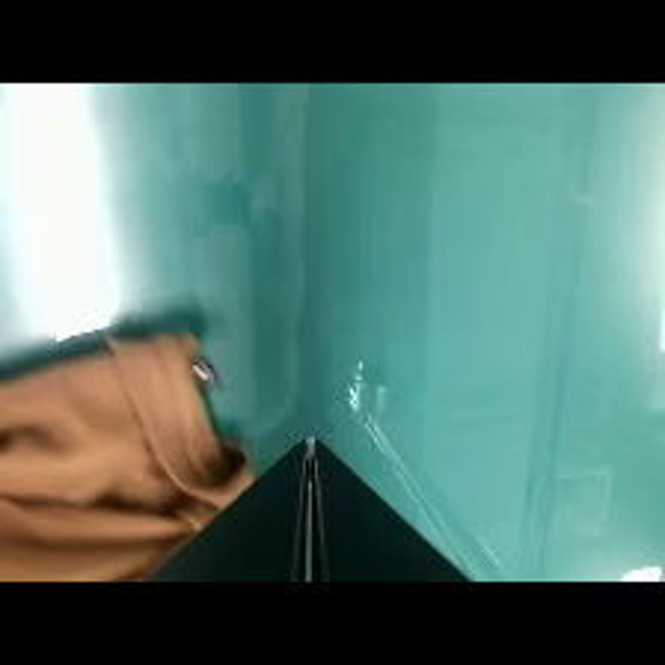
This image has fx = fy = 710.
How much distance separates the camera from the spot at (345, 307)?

About 37.9 cm.

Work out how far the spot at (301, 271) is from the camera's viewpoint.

About 36.8 cm.

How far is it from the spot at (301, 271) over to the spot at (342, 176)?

About 5.2 cm.

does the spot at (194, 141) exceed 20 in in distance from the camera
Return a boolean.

False

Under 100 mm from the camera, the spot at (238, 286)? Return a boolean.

False

